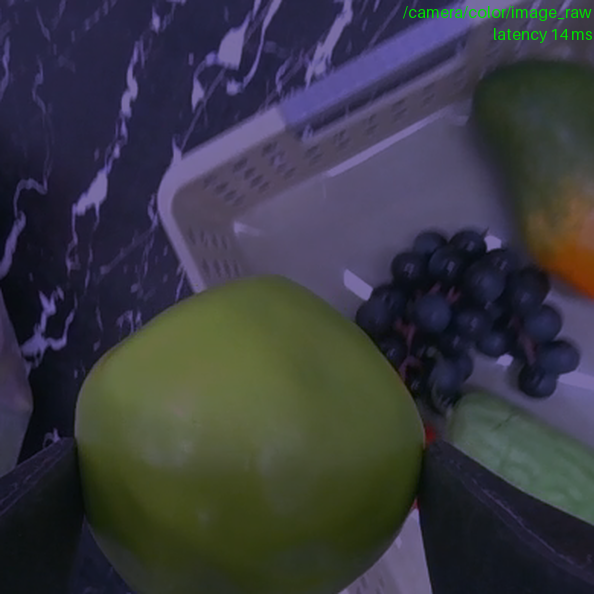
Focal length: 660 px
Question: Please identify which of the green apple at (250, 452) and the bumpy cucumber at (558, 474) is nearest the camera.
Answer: The green apple.

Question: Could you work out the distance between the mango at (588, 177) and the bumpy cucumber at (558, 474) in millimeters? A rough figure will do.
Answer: About 127 mm.

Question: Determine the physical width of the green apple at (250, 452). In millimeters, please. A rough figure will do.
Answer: About 71 mm.

